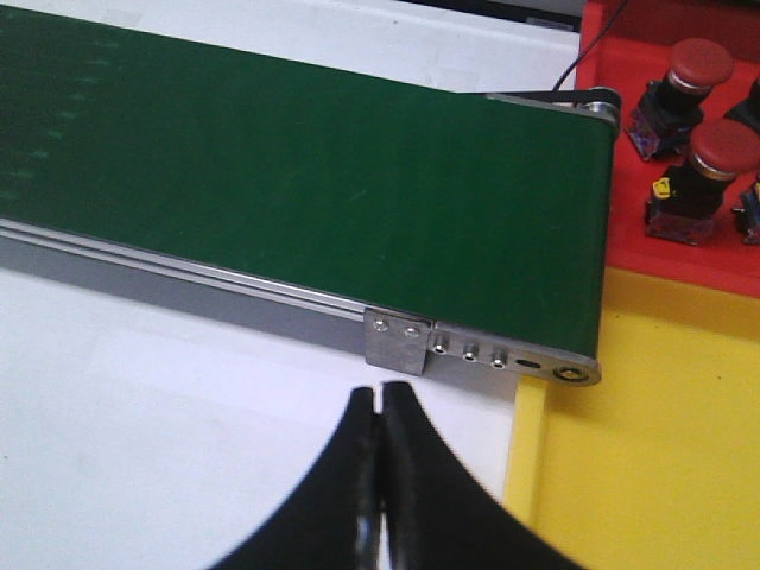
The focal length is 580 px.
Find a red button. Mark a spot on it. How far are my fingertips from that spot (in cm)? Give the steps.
Where the fingertips would meet: at (391, 431), depth ~ 11.7 cm
Red button: at (701, 62), depth ~ 35.6 cm
Forward = object depth - fingertip depth = 35.6 - 11.7 = 23.9 cm
Right of the fingertips ~ 19.3 cm
Down from the fingertips ~ -15.8 cm
Straight-line distance = sqrt(forward**2 + right**2 + down**2) = sqrt(23.9**2 + 19.3**2 + (-15.8)**2) = 34.5 cm
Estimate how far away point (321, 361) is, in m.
0.343
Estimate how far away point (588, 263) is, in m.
0.294
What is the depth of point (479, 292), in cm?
28.6
